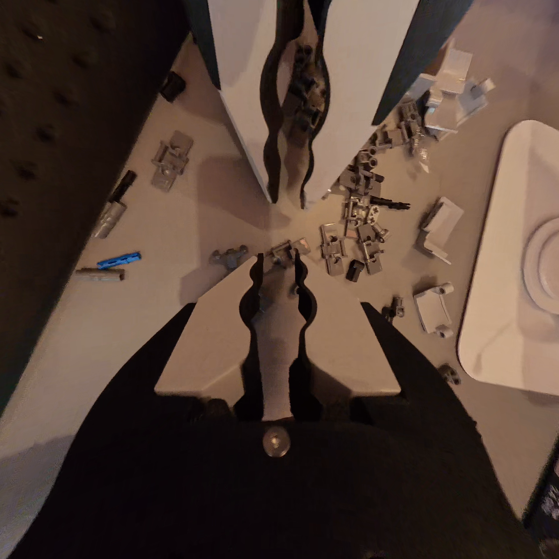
1. does point x=234, y=206 sit closer to the lens than point x=330, y=67 does
Write 1 for yes and 0 for no.
0
2. does point x=476, y=67 sit closer to the lens than point x=81, y=198 does
Write 1 for yes and 0 for no.
0
3. does point x=143, y=156 sit closer to the lens than point x=386, y=313 does
Write 1 for yes and 0 for no.
1
